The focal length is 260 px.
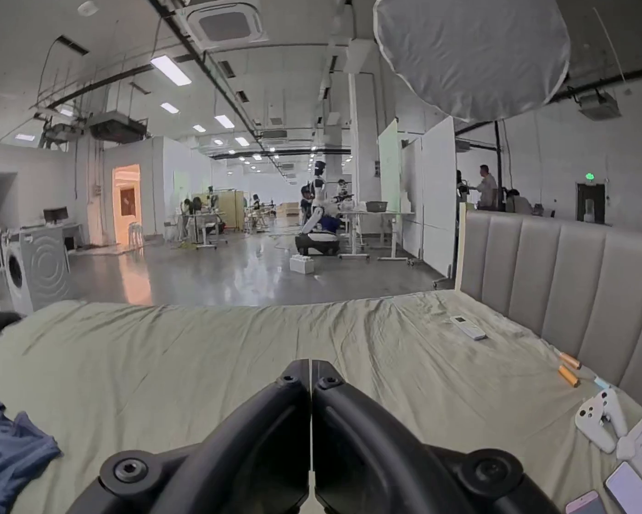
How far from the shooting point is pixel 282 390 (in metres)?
0.083

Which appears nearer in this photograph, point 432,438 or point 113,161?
point 432,438

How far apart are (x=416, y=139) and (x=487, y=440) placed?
372.3 cm

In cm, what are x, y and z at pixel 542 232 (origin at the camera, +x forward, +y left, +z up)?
(58.2, -64.8, 6.7)

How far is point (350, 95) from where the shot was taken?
5599 millimetres

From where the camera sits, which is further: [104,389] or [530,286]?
[530,286]

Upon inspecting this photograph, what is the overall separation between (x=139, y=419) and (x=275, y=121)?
325.15 inches

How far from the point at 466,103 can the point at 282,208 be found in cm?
626.7

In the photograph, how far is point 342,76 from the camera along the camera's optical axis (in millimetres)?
5757

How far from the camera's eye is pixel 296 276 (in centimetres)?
314.0

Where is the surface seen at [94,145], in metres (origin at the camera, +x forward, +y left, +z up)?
(5.037, 6.378, 3.135)

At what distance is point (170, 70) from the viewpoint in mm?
3197

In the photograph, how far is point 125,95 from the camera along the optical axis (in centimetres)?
470.8

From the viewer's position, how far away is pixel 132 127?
506.7 cm

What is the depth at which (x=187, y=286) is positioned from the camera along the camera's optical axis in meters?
2.796

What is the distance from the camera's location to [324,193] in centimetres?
401.2

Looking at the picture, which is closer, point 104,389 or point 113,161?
point 104,389

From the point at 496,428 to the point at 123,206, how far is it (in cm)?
839.7

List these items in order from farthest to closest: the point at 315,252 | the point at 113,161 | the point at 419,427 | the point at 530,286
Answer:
the point at 113,161 → the point at 315,252 → the point at 530,286 → the point at 419,427

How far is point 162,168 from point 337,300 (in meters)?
6.251

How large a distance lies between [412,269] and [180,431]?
127.99 inches

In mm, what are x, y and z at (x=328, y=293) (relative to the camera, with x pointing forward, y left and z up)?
(2502, -72, -355)

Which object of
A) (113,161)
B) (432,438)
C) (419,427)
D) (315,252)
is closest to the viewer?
(432,438)
